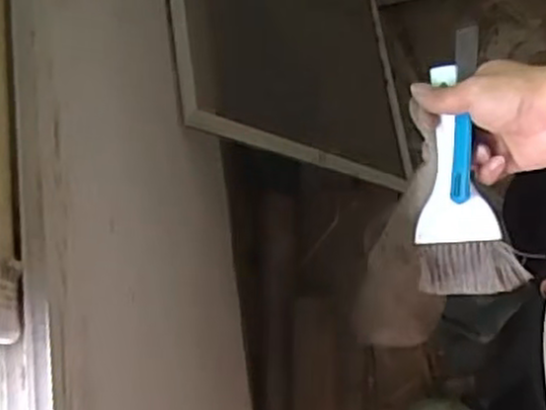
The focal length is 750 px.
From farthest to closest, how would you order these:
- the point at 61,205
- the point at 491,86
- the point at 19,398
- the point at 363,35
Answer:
the point at 363,35 → the point at 491,86 → the point at 61,205 → the point at 19,398

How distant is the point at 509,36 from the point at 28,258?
1.295 meters

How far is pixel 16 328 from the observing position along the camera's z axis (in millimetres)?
431

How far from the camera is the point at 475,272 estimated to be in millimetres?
582

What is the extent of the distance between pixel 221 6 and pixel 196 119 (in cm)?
48.7

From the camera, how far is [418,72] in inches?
58.92

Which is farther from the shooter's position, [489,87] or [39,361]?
[489,87]

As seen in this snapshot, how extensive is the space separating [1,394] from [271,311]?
35.65 inches

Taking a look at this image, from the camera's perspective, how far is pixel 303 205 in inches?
52.63

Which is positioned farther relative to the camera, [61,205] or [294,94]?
[294,94]

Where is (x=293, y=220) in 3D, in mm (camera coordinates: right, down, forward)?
(37, 28, 1336)

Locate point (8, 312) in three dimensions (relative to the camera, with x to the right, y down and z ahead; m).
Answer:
(-0.142, 0.058, 0.424)

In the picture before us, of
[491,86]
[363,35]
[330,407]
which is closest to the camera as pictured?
[491,86]

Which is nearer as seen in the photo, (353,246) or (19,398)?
(19,398)

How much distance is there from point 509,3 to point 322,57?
41.4cm

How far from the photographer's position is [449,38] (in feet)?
4.901

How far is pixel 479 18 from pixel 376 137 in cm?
36.1

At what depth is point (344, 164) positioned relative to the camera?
1173 mm

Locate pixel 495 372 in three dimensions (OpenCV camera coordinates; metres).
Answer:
(0.382, 0.289, 1.274)

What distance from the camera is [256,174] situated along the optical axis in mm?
1306

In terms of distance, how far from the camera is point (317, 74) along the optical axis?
56.06 inches

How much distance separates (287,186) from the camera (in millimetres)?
1325

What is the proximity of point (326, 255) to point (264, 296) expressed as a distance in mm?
133
